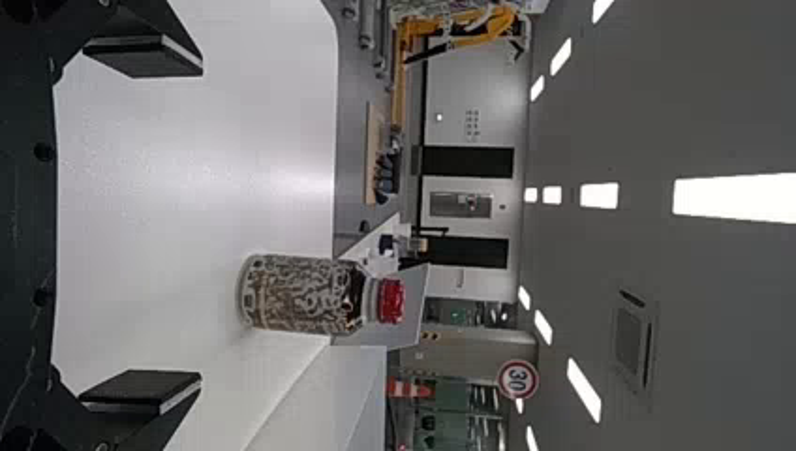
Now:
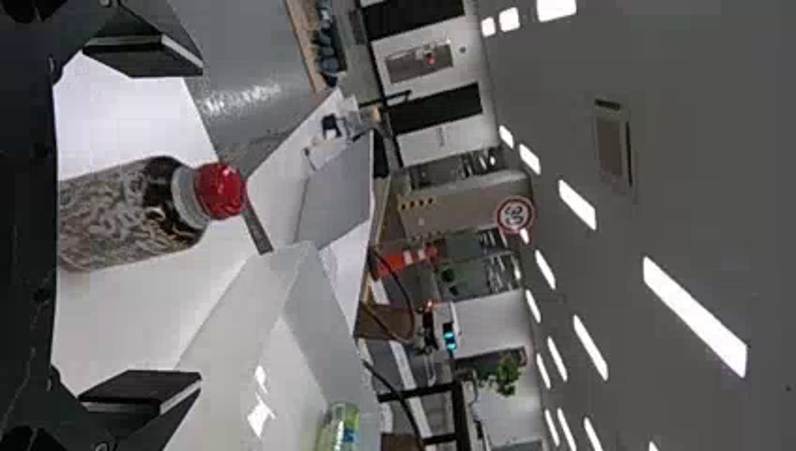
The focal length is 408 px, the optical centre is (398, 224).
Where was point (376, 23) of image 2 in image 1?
[431, 162]
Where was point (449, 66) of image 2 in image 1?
[486, 217]
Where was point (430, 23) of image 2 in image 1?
[479, 176]
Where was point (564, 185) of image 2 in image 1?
[573, 364]
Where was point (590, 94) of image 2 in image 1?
[618, 282]
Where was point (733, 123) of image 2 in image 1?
[758, 358]
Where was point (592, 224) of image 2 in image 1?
[596, 416]
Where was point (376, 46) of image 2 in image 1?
[426, 180]
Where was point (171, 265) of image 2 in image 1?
[288, 339]
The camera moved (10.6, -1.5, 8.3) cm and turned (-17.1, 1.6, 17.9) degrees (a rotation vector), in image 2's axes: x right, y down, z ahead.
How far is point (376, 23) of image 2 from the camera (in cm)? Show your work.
In image 1: (431, 162)
Lens distortion: small
With the camera's turn undone = (431, 162) rotated by (17.1, -1.6, -17.9) degrees = (379, 23)
Disparity in x = 379 − 376 = 3 px, too small to triangulate
Depth ≈ 881.2 cm
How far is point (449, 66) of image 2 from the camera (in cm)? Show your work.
In image 1: (486, 217)
Lens distortion: small
With the camera's turn undone = (486, 217) rotated by (17.1, -1.6, -17.9) degrees = (453, 66)
Disparity in x = 453 − 449 = 4 px, too small to triangulate
Depth ≈ 905.1 cm
